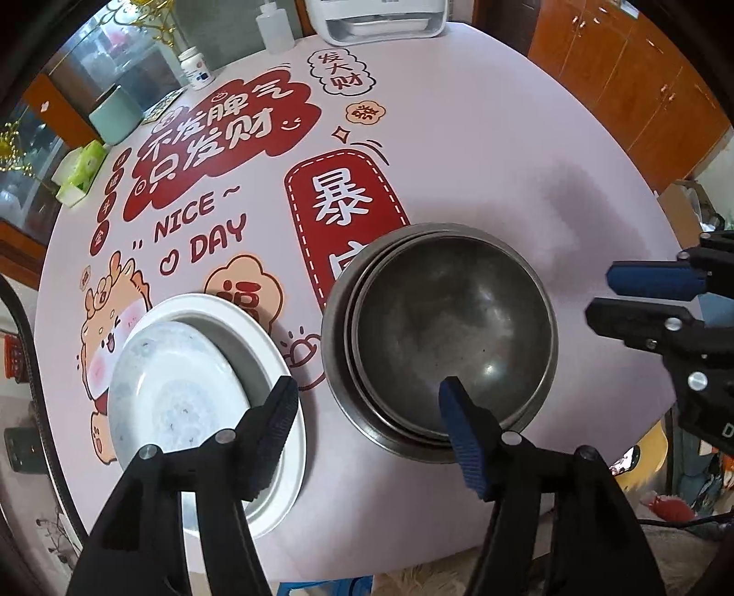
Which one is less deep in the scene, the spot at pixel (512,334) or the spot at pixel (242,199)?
spot at pixel (512,334)
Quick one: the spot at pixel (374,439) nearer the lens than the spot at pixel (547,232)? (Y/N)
Y
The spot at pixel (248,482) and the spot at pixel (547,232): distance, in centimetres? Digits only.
29.8
